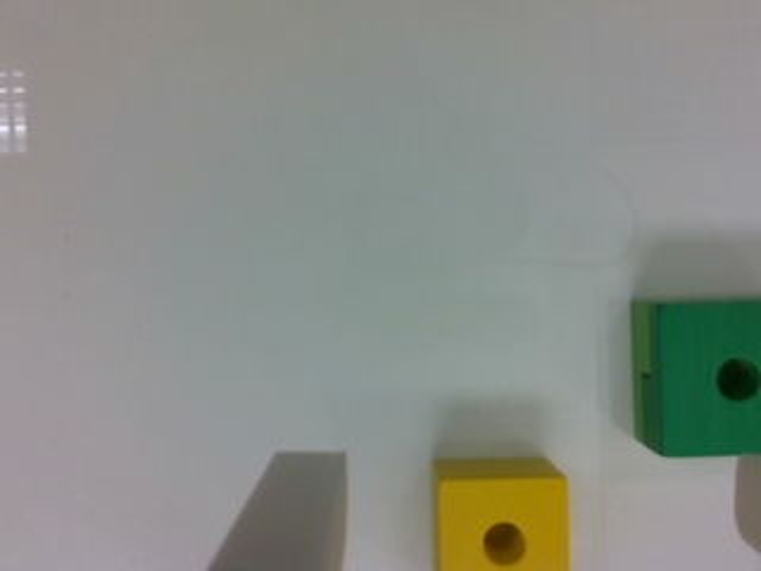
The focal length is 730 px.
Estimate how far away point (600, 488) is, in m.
0.295
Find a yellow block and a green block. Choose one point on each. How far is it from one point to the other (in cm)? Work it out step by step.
Yellow block: at (500, 507), depth ~ 26.3 cm
Green block: at (695, 350), depth ~ 26.4 cm
Gap across the image ~ 9.0 cm
Depth gap = 26.4 - 26.3 = 0.1 cm
Straight-line distance = sqrt(gap across the image**2 + depth gap**2) = sqrt(9.0**2 + 0.1**2) = 9.0 cm
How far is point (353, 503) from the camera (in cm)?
29.4
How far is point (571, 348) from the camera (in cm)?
29.3
